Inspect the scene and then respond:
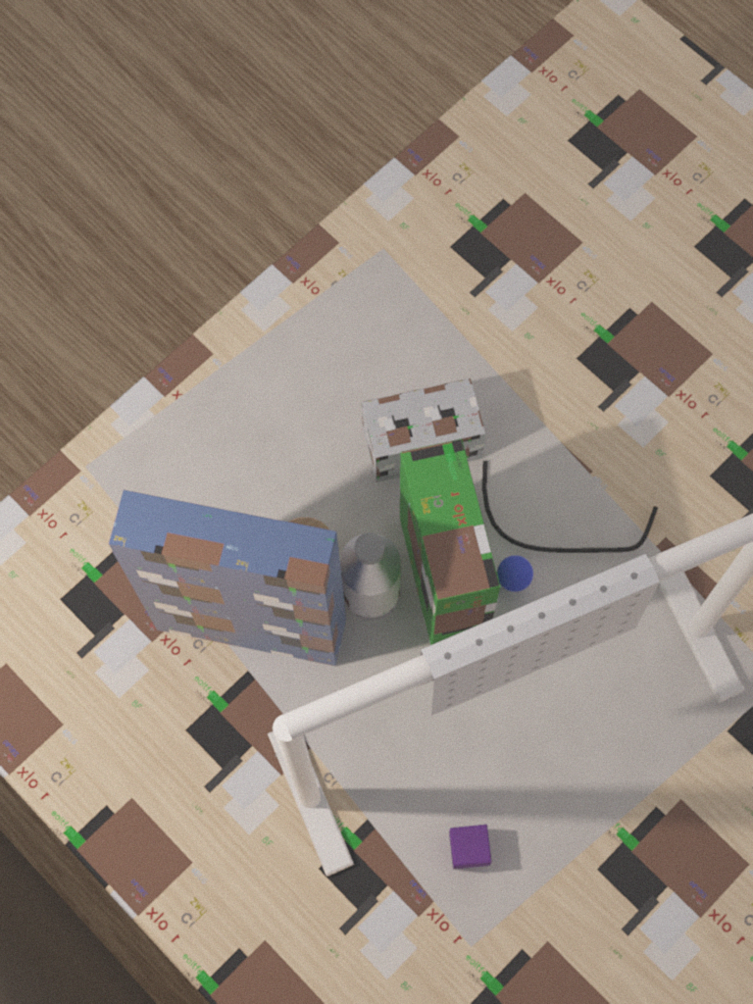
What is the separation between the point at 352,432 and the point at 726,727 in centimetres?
52.2

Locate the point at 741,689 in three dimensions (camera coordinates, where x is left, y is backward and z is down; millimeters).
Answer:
(-389, -1675, 200)

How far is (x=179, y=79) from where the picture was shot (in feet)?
9.653

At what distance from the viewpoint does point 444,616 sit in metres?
1.569

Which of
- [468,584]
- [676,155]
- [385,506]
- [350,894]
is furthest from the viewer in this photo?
[676,155]

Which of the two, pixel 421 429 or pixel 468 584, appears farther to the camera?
pixel 421 429

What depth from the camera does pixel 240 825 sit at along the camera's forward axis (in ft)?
5.399

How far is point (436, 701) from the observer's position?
1.365m

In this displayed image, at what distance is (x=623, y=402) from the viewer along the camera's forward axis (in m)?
1.796

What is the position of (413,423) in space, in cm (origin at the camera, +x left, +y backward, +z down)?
(-4.0, -170.6, -8.6)

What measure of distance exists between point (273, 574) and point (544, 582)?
1.396 ft

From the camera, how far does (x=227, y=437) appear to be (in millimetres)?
1786

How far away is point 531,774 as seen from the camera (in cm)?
166.0

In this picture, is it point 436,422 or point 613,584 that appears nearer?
point 613,584

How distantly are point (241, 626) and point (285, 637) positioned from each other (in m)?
0.047

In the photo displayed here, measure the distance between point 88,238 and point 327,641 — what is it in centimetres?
146.0

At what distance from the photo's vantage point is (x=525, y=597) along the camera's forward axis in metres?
1.722
